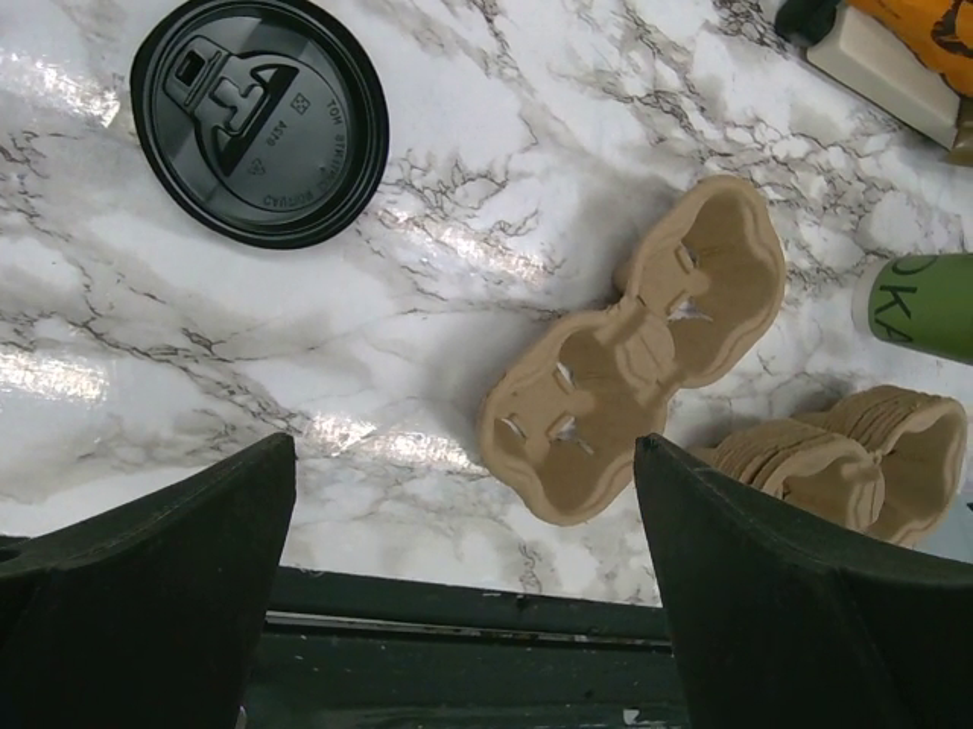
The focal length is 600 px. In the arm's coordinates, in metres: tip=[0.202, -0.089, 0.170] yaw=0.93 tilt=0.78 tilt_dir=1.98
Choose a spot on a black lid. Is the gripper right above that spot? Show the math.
Black lid: at (259, 102)
Going straight down, the gripper lands at: (330, 347)
Offset right in the image ≈ -0.029 m
Offset up in the image ≈ 0.103 m
Image right, in the arm's axes = (cos(yaw), sin(yaw)) = (cos(0.93), sin(0.93)) = (0.598, 0.802)
Image up, in the arm's axes = (-sin(yaw), cos(yaw)) = (-0.802, 0.598)
Move = offset right × image right + offset up × image up = -0.029 × (0.598, 0.802) + 0.103 × (-0.802, 0.598) = (-0.100, 0.038) m
New position = tip + move = (0.202, -0.089) + (-0.100, 0.038) = (0.102, -0.051) m
Distance to move = √((-0.100)² + 0.038²) = 0.107 m
Lined up (within 0.02 m)? 0.107 ≥ 0.02, so no
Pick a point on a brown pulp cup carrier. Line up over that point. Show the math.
Brown pulp cup carrier: at (701, 284)
Going straight down, the gripper lands at: (330, 347)
Offset right in the image ≈ 0.233 m
Offset up in the image ≈ 0.023 m
Image right, in the arm's axes = (cos(yaw), sin(yaw)) = (cos(0.93), sin(0.93)) = (0.598, 0.802)
Image up, in the arm's axes = (-sin(yaw), cos(yaw)) = (-0.802, 0.598)
Move = offset right × image right + offset up × image up = 0.233 × (0.598, 0.802) + 0.023 × (-0.802, 0.598) = (0.121, 0.201) m
New position = tip + move = (0.202, -0.089) + (0.121, 0.201) = (0.323, 0.112) m
Distance to move = √(0.121² + 0.201²) = 0.235 m
Lined up already (within 0.02 m)? 0.235 ≥ 0.02, so no
